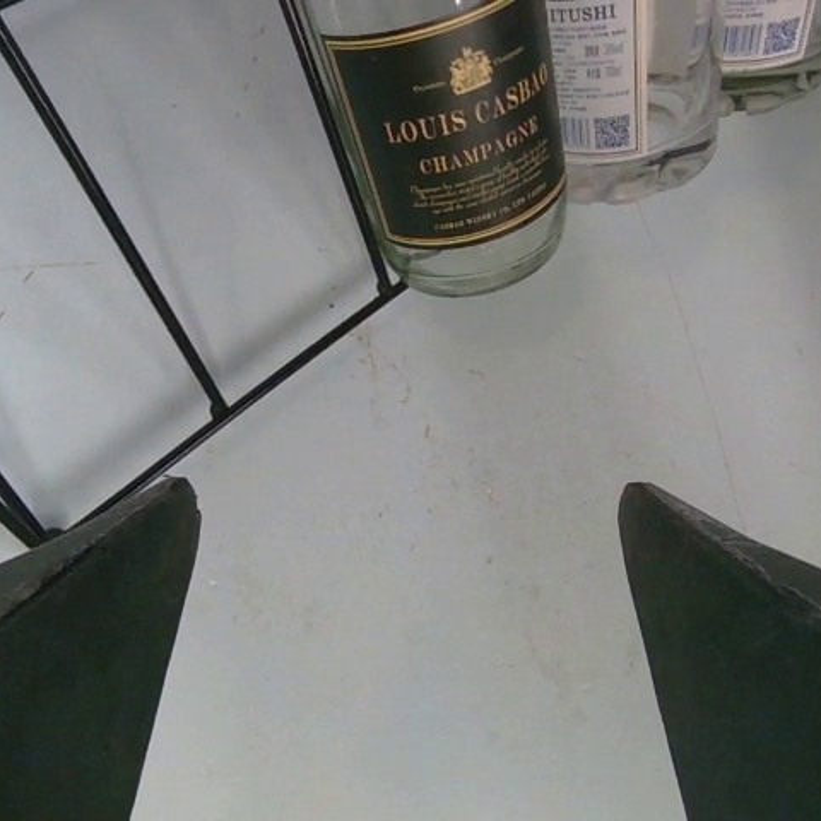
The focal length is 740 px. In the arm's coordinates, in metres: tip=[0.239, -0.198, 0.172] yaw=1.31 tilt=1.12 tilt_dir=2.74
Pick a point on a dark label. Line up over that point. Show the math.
Dark label: at (447, 81)
Where the gripper would land: (299, 539)
Offset right in the picture ≈ 0.028 m
Offset up in the picture ≈ 0.137 m
Picture right, in the arm's axes = (cos(yaw), sin(yaw)) = (cos(1.31), sin(1.31)) = (0.258, 0.966)
Picture up, in the arm's axes = (-sin(yaw), cos(yaw)) = (-0.966, 0.258)
Move = offset right × picture right + offset up × picture up = 0.028 × (0.258, 0.966) + 0.137 × (-0.966, 0.258) = (-0.125, 0.062) m
Target = tip + move = (0.239, -0.198) + (-0.125, 0.062) = (0.114, -0.136) m
Length of the move = √((-0.125)² + 0.062²) = 0.140 m
Already lined up (within 0.02 m)? 0.140 ≥ 0.02, so no
